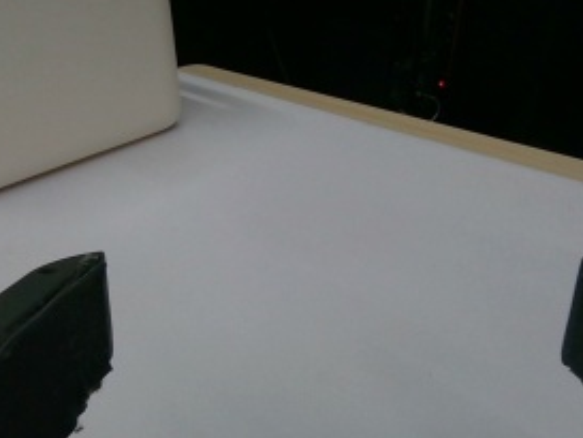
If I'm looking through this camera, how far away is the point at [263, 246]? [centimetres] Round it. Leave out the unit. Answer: 30
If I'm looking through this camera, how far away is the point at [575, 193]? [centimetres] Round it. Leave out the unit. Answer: 36
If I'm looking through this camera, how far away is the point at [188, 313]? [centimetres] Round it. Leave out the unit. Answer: 25
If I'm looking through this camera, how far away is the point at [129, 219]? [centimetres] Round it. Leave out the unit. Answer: 33
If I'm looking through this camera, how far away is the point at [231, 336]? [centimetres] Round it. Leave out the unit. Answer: 24
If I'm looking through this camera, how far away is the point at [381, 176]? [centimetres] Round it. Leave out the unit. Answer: 38
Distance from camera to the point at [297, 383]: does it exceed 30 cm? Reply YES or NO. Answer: NO
